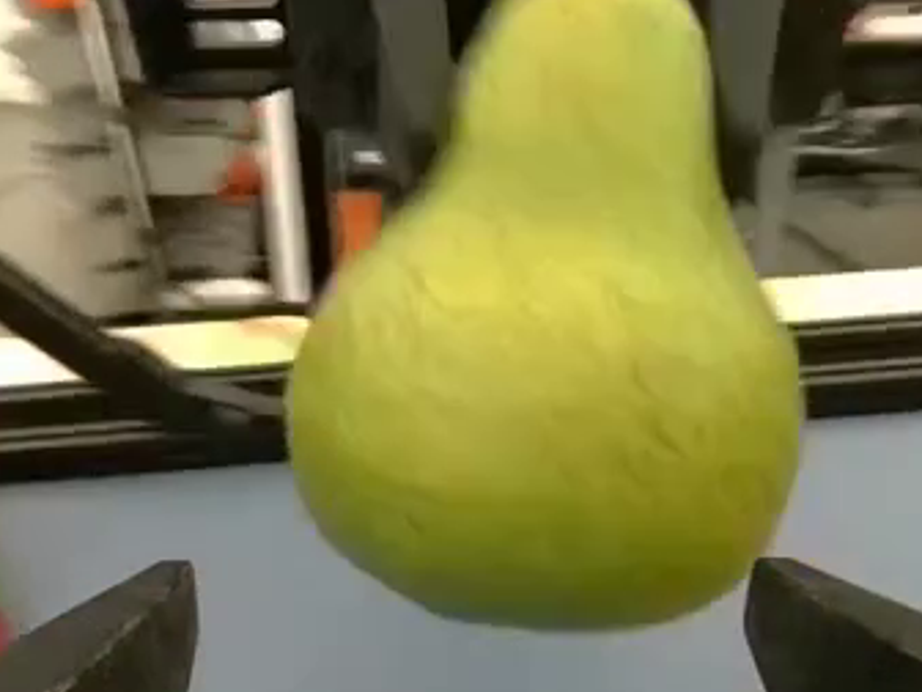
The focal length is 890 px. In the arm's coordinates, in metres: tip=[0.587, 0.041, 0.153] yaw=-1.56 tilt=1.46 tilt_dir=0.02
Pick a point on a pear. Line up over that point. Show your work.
Pear: at (561, 355)
Going straight down, the gripper lands: below the picture
Offset right in the picture: about 0.013 m
Offset up in the picture: about 0.014 m
Picture right, in the arm's axes = (cos(yaw), sin(yaw)) = (cos(-1.56), sin(-1.56)) = (0.011, -1.000)
Picture up, in the arm's axes = (-sin(yaw), cos(yaw)) = (1.000, 0.011)
Move = offset right * picture right + offset up * picture up = 0.013 * (0.011, -1.000) + 0.014 * (1.000, 0.011) = (0.014, -0.013) m
Target = tip + move = (0.587, 0.041) + (0.014, -0.013) = (0.601, 0.028) m
Length of the move = sqrt(0.014^2 + (-0.013)^2) = 0.019 m
Lined up before moving (within 0.02 m)? 0.019 < 0.02, so yes
